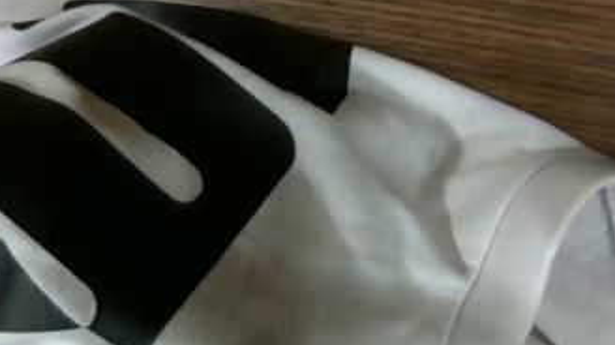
how far apart the spot at pixel x=524, y=214 and the spot at pixel x=167, y=186
(Unit: millimetres) No need to be exact. Number only.

75

What is the depth value of the spot at pixel x=587, y=25, in millimetres? No need to be exact. Number only.

137

Less than 70 mm from the camera: is that where the spot at pixel x=447, y=240 is?

no

Is the spot at pixel x=167, y=186 nearer than 200 mm to the camera or not?

yes

